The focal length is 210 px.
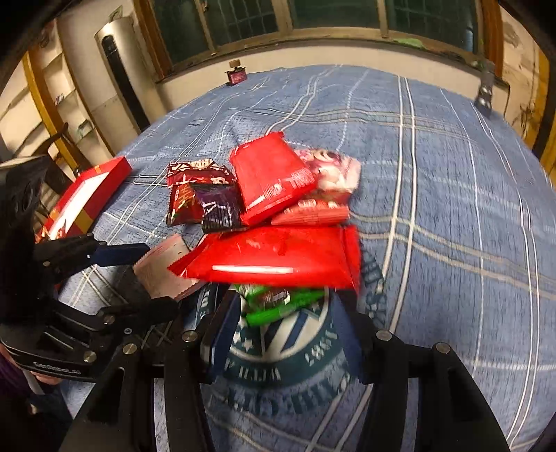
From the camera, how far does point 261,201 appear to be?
0.144 metres

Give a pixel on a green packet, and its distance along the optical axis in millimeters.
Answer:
[278,306], 117 millimeters

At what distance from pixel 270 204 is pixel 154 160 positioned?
28.5cm

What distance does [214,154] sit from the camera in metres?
0.250

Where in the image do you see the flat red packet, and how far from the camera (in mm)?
(275, 257), 118 mm

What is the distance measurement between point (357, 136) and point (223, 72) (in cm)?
162.0

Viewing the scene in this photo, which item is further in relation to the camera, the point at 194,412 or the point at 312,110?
the point at 312,110

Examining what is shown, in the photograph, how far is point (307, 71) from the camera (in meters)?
0.367

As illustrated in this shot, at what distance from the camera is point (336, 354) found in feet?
0.348

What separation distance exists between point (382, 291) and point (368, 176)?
0.359 ft

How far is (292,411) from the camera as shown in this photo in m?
0.090

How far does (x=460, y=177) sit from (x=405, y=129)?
83mm

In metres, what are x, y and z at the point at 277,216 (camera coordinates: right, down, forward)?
(-0.004, -0.016, 0.148)

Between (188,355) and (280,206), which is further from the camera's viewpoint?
(280,206)

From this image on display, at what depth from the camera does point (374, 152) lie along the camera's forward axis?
0.191m

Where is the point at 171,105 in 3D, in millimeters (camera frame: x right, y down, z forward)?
(-1115, -1329, 1608)

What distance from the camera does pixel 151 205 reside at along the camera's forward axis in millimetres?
221

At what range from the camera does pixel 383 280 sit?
12.6 centimetres

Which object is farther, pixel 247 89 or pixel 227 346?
pixel 247 89
